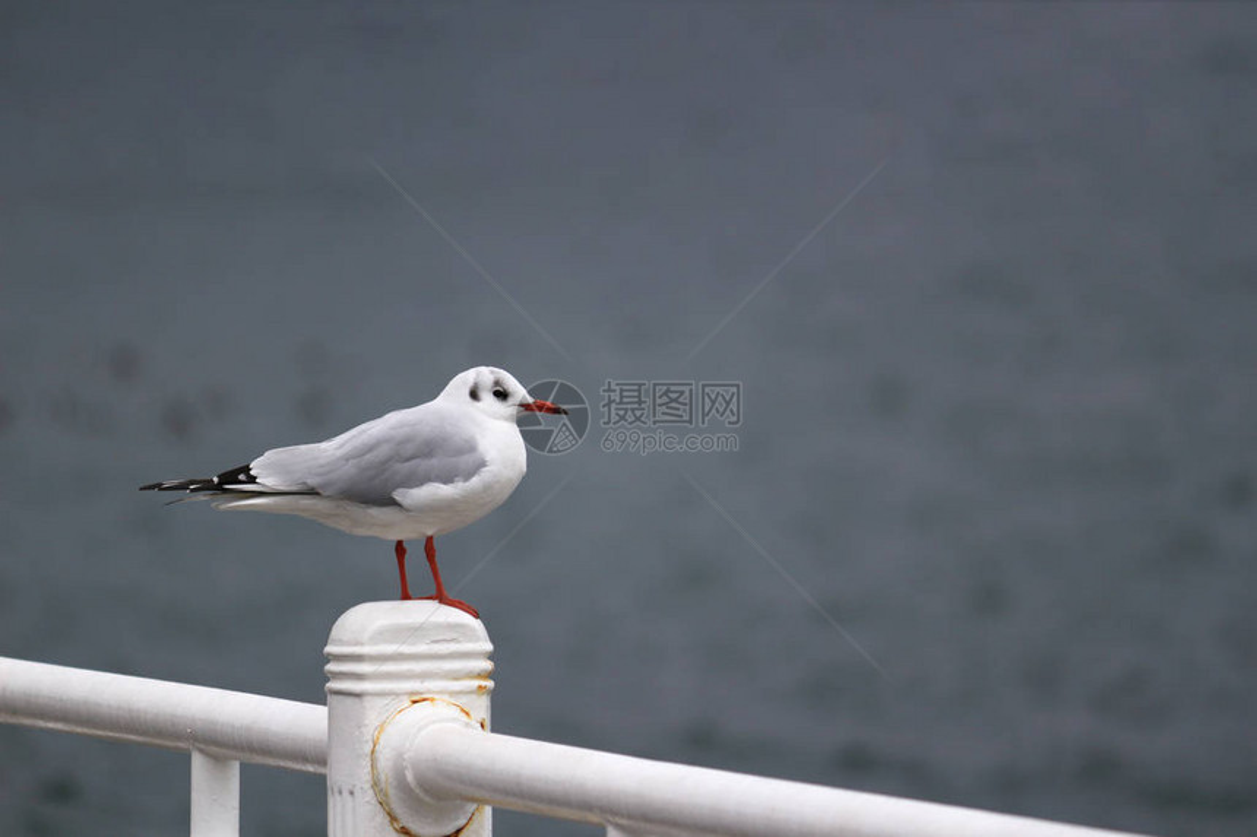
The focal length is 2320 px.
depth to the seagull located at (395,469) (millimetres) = 1852
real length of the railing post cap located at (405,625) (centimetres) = 11.6
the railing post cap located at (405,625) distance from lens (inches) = 70.2
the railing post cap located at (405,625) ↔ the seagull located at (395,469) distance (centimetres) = 13.8
